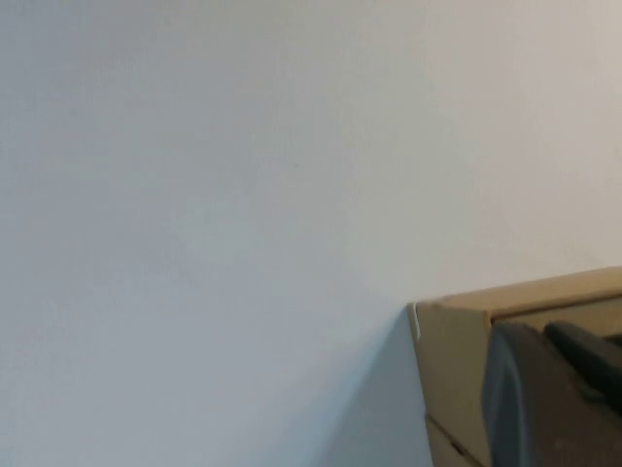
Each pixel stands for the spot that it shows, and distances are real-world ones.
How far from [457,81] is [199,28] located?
139 millimetres

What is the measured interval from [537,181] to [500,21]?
9.1 centimetres

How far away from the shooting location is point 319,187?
11.70 inches

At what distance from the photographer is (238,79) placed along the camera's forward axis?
0.31 m

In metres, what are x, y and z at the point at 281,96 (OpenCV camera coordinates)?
(-0.012, -0.075, 0.307)

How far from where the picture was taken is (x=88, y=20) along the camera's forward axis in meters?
0.32

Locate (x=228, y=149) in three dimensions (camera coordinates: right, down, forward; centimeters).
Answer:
(-3.9, -4.7, 30.0)

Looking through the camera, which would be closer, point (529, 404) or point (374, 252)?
point (529, 404)

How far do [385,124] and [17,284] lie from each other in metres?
0.20

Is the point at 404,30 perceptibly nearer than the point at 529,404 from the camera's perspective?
No

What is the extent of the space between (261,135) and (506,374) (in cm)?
22.3

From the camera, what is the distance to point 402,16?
1.044ft

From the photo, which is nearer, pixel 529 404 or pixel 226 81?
pixel 529 404

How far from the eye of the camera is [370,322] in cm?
28.5

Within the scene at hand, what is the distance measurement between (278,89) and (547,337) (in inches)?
9.04

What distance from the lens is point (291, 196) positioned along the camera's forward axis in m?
0.30

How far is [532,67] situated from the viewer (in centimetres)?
31.5

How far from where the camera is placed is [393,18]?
0.32 m

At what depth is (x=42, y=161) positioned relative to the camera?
29.8cm

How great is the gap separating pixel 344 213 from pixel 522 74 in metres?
0.12

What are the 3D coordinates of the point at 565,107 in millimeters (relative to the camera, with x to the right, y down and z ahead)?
(136, -70, 311)
